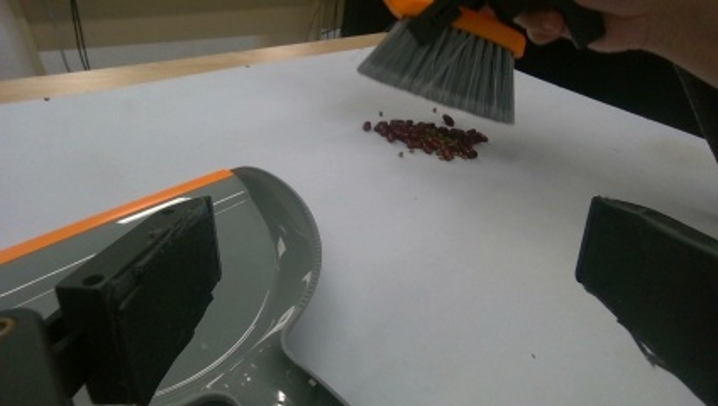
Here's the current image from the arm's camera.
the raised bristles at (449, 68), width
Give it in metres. 0.062 m
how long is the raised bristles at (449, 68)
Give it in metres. 0.118 m
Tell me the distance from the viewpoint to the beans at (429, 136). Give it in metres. 0.366 m
